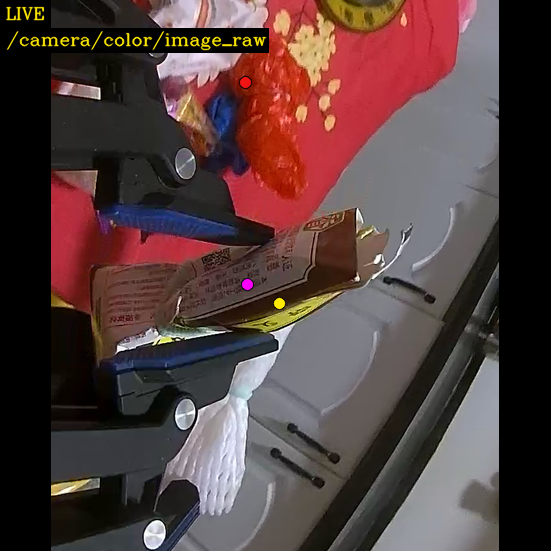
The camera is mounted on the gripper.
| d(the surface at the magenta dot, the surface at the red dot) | 9 inches |
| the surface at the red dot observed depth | 11 inches |
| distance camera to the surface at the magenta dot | 4 inches |
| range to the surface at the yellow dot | 4 inches |
